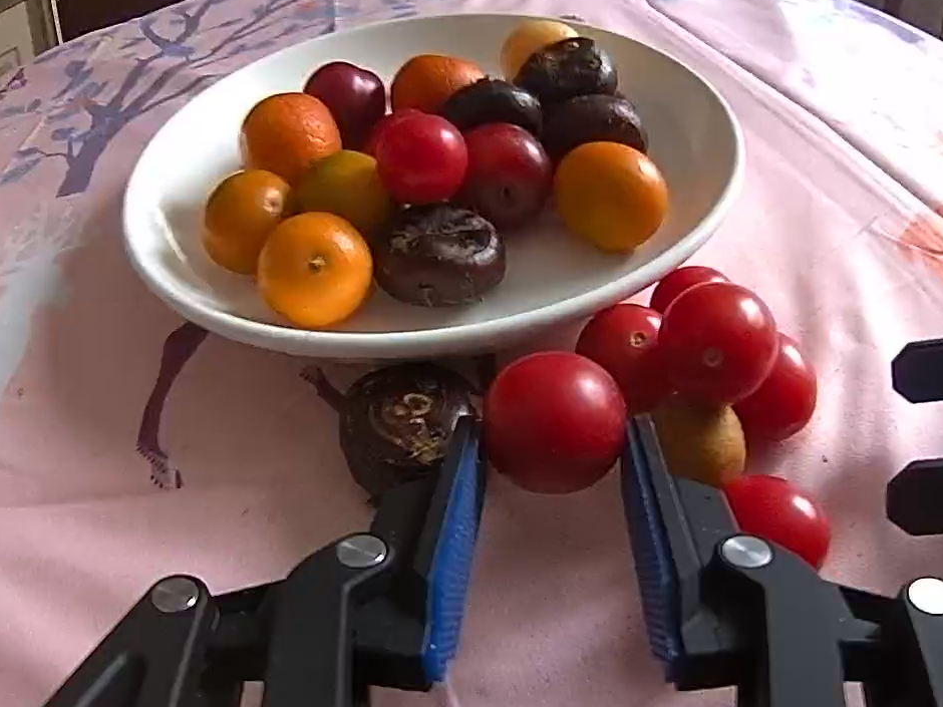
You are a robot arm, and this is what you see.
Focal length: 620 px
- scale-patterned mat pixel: not in frame
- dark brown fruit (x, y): <399, 420>
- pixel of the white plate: <689, 185>
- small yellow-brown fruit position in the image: <706, 442>
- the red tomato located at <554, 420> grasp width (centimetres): 2.7
